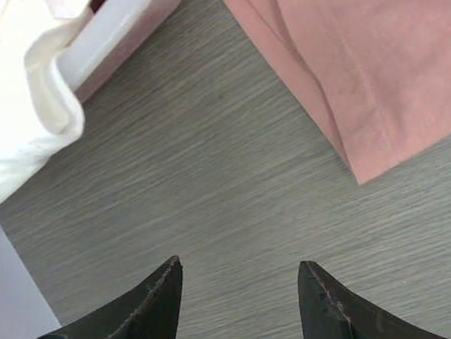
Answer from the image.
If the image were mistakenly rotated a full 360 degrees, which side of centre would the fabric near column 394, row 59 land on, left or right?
right
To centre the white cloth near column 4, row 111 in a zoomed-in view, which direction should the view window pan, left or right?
left
